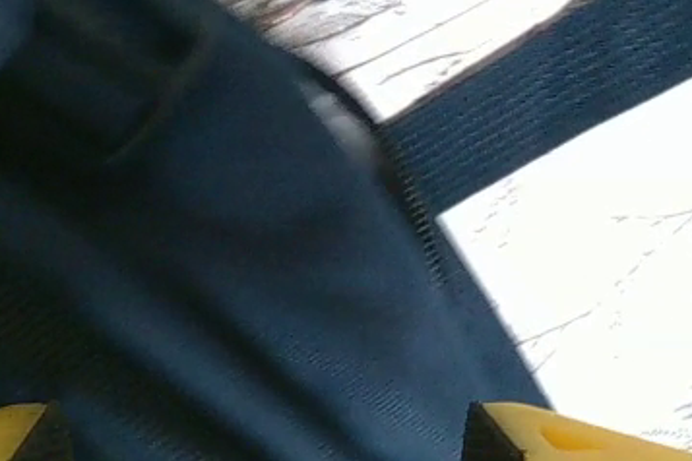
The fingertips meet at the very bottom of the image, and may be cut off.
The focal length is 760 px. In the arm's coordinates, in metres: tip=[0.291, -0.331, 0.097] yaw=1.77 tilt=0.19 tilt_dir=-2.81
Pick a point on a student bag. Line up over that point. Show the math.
Student bag: at (210, 281)
Where the gripper would land: (269, 355)
Error right in the picture: about -0.009 m
Error up in the picture: about 0.011 m
Picture right, in the arm's axes = (cos(yaw), sin(yaw)) = (cos(1.77), sin(1.77)) = (-0.198, 0.980)
Picture up, in the arm's axes = (-sin(yaw), cos(yaw)) = (-0.980, -0.198)
Move = error right * picture right + error up * picture up = -0.009 * (-0.198, 0.980) + 0.011 * (-0.980, -0.198) = (-0.009, -0.011) m
Target = tip + move = (0.291, -0.331) + (-0.009, -0.011) = (0.282, -0.342) m
Length of the move = sqrt((-0.009)^2 + (-0.011)^2) = 0.014 m
Lined up to begin with (within 0.02 m)? 0.014 < 0.02, so yes
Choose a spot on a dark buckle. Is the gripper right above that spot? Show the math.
Dark buckle: at (101, 47)
Where the gripper would land: (269, 355)
Error right in the picture: about -0.022 m
Error up in the picture: about 0.046 m
Picture right, in the arm's axes = (cos(yaw), sin(yaw)) = (cos(1.77), sin(1.77)) = (-0.198, 0.980)
Picture up, in the arm's axes = (-sin(yaw), cos(yaw)) = (-0.980, -0.198)
Move = error right * picture right + error up * picture up = -0.022 * (-0.198, 0.980) + 0.046 * (-0.980, -0.198) = (-0.041, -0.031) m
Target = tip + move = (0.291, -0.331) + (-0.041, -0.031) = (0.250, -0.362) m
Length of the move = sqrt((-0.041)^2 + (-0.031)^2) = 0.051 m
Lined up (within 0.02 m)? 0.051 >= 0.02, so no
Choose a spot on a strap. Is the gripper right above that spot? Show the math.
Strap: at (634, 28)
Where the gripper would land: (269, 355)
Error right in the picture: about 0.073 m
Error up in the picture: about 0.043 m
Picture right, in the arm's axes = (cos(yaw), sin(yaw)) = (cos(1.77), sin(1.77)) = (-0.198, 0.980)
Picture up, in the arm's axes = (-sin(yaw), cos(yaw)) = (-0.980, -0.198)
Move = error right * picture right + error up * picture up = 0.073 * (-0.198, 0.980) + 0.043 * (-0.980, -0.198) = (-0.057, 0.063) m
Target = tip + move = (0.291, -0.331) + (-0.057, 0.063) = (0.234, -0.268) m
Length of the move = sqrt((-0.057)^2 + 0.063^2) = 0.085 m
Lined up (within 0.02 m)? 0.085 >= 0.02, so no
